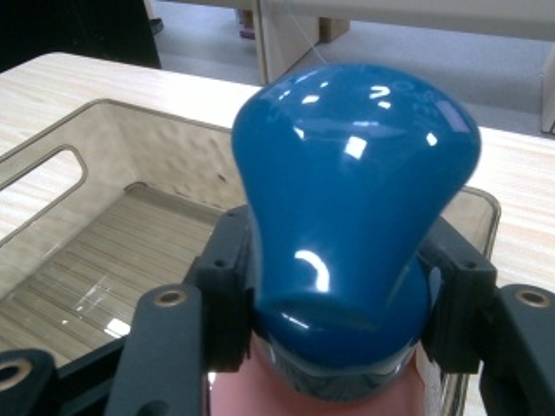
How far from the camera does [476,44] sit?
1.936 meters

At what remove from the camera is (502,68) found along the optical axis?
1738 millimetres

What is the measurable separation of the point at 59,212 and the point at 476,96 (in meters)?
1.738

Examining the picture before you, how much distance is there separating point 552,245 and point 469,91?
1633mm

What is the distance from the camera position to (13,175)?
23.0cm

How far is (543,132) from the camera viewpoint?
136.9cm

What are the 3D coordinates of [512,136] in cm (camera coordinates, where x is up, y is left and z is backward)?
(6.4, -20.9, -32.4)

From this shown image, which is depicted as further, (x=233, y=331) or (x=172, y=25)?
(x=172, y=25)

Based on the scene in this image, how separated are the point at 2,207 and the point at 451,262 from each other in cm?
35.1

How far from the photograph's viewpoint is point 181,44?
227.1 cm

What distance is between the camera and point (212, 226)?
0.276 metres

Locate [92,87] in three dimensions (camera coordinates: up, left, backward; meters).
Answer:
(0.145, 0.221, -0.458)

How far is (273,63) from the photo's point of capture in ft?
5.757

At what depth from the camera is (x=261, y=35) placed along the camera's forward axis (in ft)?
5.395

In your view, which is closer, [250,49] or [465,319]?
[465,319]

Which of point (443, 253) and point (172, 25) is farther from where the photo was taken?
point (172, 25)

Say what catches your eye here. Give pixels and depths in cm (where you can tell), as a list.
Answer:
- glossy blue knob-shaped cap (354, 200)
- cut-out handle (18, 196): 32.0 cm

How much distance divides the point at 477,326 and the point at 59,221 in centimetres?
27.3
